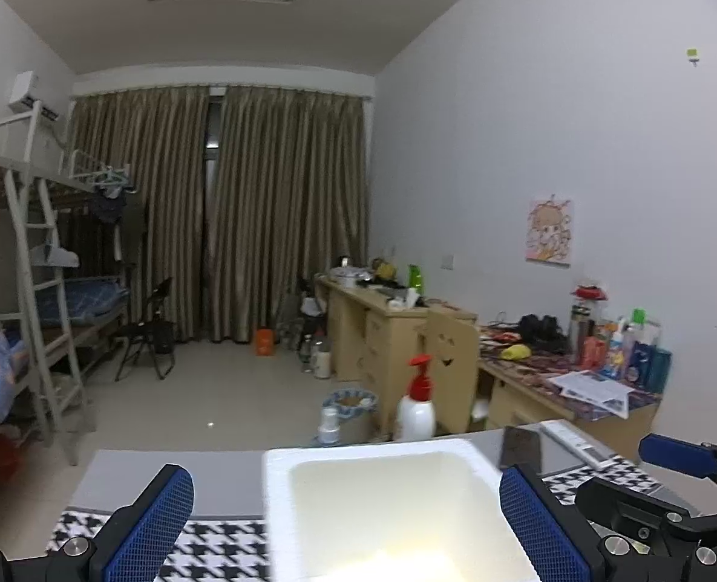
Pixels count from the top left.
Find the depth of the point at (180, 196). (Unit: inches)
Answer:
132.2
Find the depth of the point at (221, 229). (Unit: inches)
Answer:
139.2
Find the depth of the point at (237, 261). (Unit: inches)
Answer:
141.2
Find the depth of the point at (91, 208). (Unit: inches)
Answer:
88.6
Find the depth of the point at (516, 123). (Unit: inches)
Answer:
70.1
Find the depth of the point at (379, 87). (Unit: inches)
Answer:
147.5
